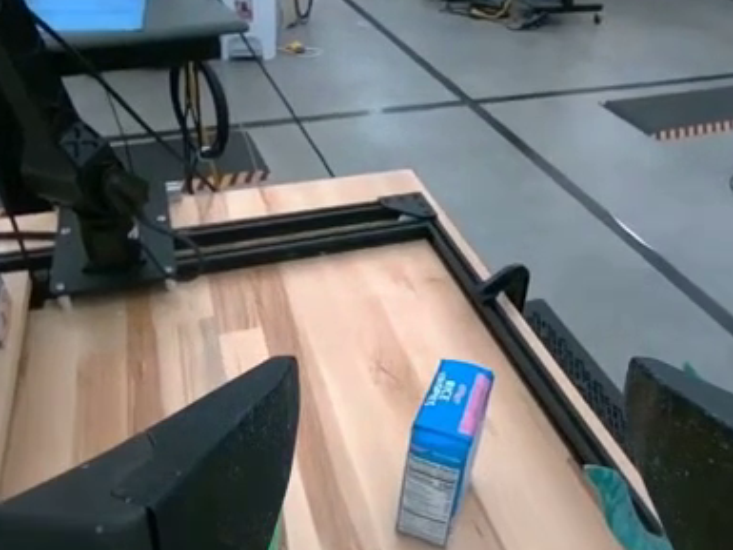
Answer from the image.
Is pixel (463, 193) or is pixel (433, 139) the farther one from the camera? Tell me briefly.
Answer: Pixel (433, 139), I'd say.
What is the true 3D distance from pixel (433, 139) to pixel (513, 214)? Tell me briefly.
Answer: They're about 0.70 m apart.
If you measured straight from pixel (433, 351) to pixel (692, 155) with a ruler, what would you get? Tell me briefly.
Answer: Looks like 2.77 m.
does pixel (692, 155) exceed 1.9 m in distance from the camera
Answer: yes
Compute the depth of pixel (520, 432) in camera coordinates. Tell me briefly.
Answer: Its depth is about 0.54 m.
I want to know how far pixel (244, 65) is from the camera. Tell me briefly.
Answer: Roughly 3.60 m from the viewpoint.
